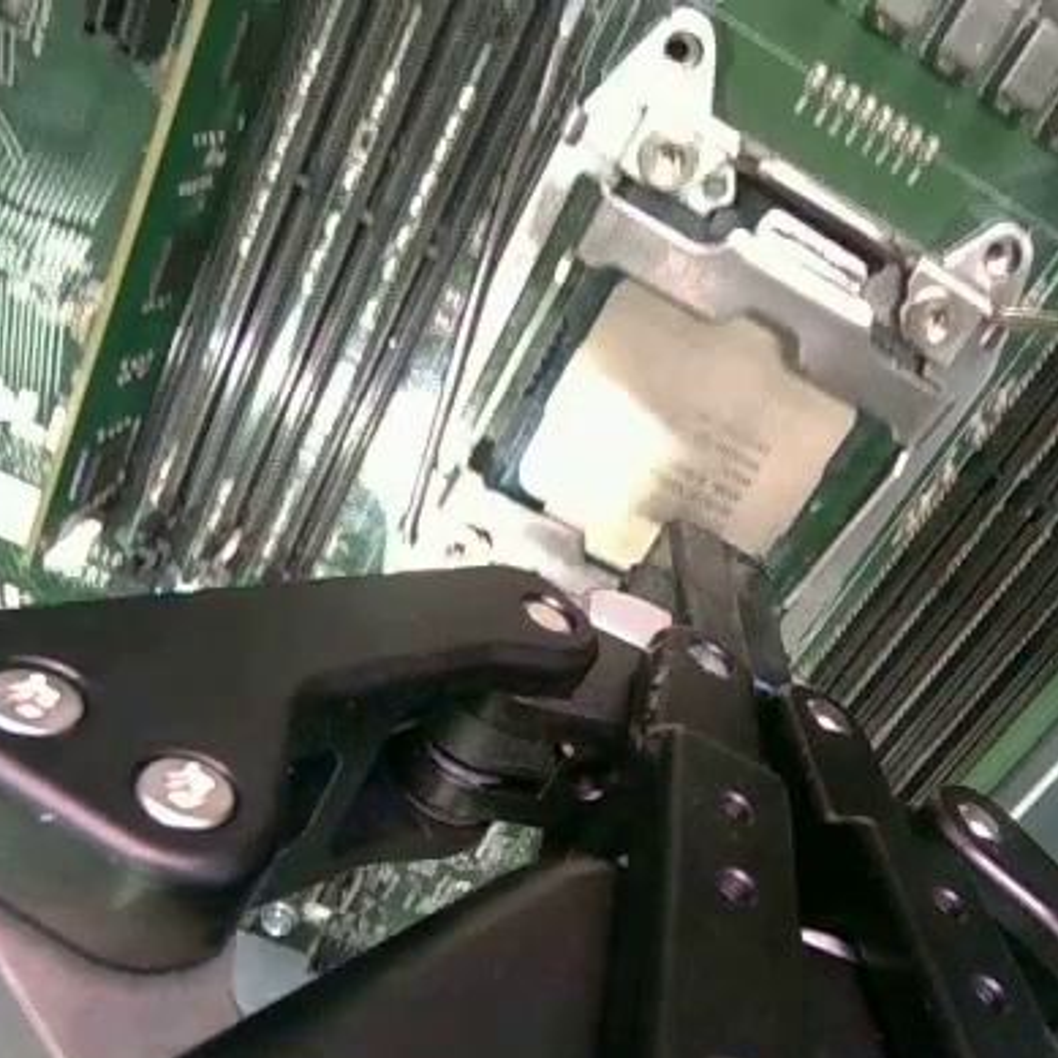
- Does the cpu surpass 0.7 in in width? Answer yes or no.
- yes
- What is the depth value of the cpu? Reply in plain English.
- From the viewpoint of this photo, the cpu is 6.7 in away.
